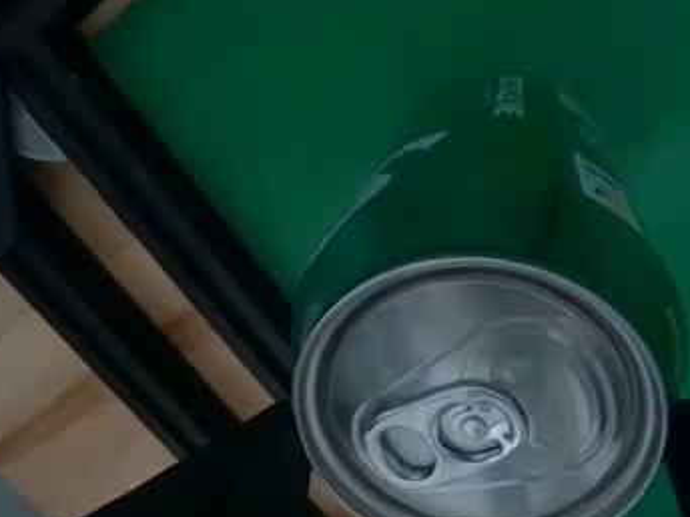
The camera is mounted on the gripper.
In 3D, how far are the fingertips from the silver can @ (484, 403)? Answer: 1.9 cm
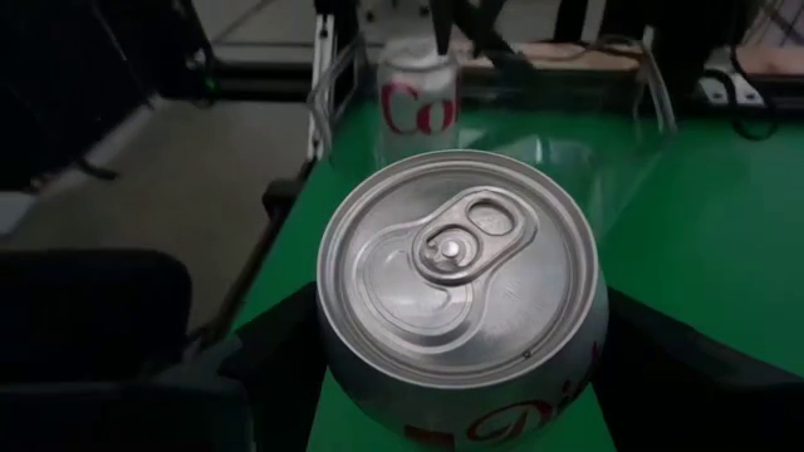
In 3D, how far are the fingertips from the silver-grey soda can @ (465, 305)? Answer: 3.5 cm
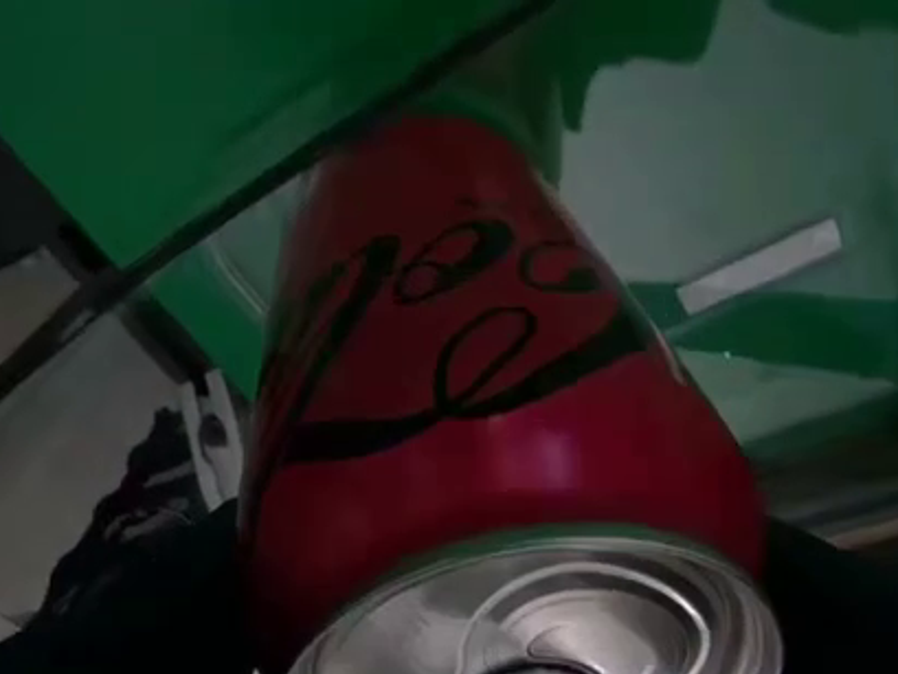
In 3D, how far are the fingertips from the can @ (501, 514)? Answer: 4.1 cm
